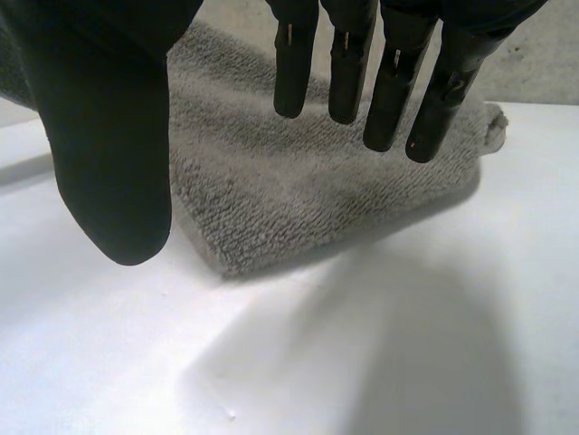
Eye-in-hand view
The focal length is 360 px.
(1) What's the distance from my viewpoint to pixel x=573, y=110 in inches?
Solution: approx. 19.1in
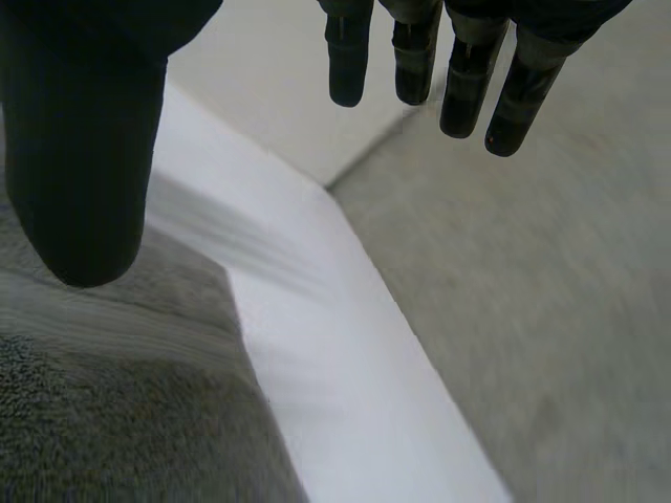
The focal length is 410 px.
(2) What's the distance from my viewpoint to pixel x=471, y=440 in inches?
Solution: approx. 22.8in
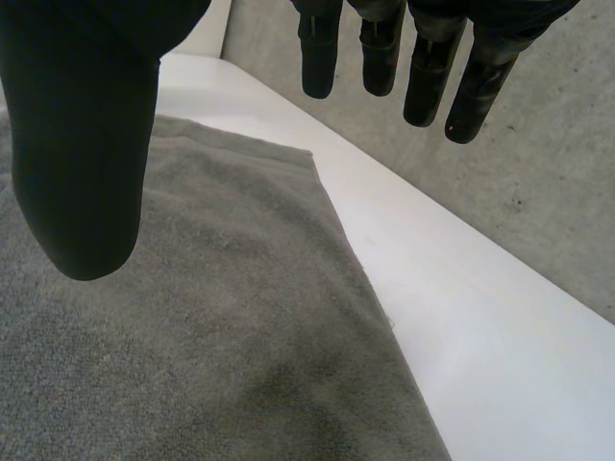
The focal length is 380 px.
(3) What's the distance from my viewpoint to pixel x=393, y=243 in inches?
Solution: approx. 20.4in
